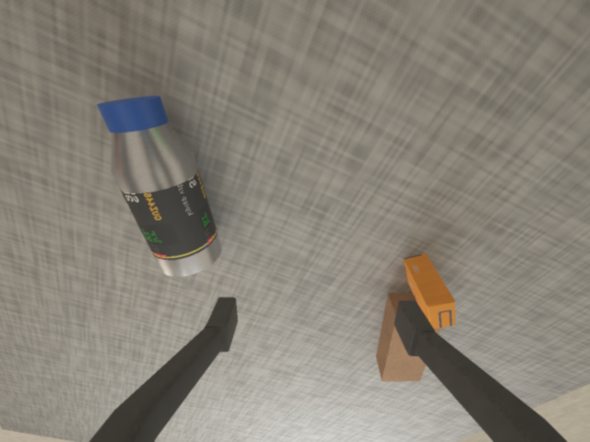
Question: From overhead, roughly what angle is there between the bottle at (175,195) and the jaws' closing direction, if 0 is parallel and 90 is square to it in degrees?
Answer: Approximately 85 deg

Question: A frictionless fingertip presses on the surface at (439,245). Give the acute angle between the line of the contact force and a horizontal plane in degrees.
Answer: Approximately 90 deg

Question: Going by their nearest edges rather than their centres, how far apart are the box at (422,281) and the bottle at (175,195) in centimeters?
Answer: Approximately 15 cm

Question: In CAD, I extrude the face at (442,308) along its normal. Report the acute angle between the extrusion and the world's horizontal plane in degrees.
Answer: Approximately 89 deg

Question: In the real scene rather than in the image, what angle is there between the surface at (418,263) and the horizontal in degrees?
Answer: Approximately 90 deg

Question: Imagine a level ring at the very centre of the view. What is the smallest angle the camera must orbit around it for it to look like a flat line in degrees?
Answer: Approximately 57 deg

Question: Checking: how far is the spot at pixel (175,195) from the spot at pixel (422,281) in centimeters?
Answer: Approximately 18 cm

